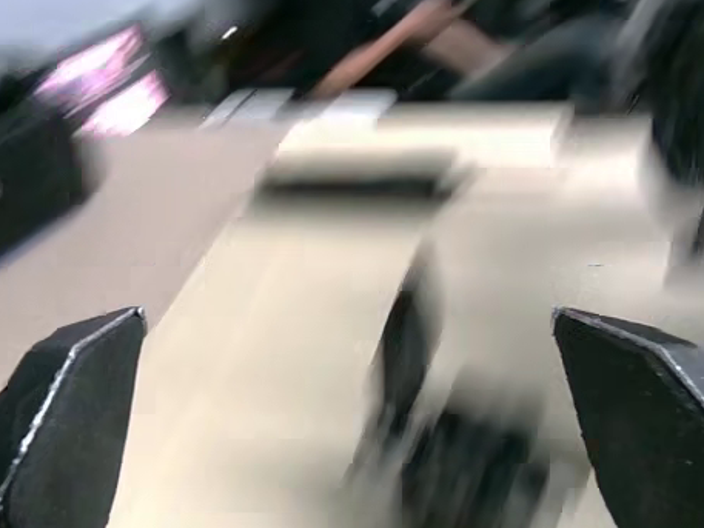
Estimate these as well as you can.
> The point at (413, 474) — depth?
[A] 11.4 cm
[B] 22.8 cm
B
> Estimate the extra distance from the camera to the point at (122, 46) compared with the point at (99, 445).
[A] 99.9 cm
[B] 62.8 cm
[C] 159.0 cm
A
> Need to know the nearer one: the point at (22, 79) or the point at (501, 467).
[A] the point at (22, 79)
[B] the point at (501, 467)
B
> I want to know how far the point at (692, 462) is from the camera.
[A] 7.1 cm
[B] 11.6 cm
A
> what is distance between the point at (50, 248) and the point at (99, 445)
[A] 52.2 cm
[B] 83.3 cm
A
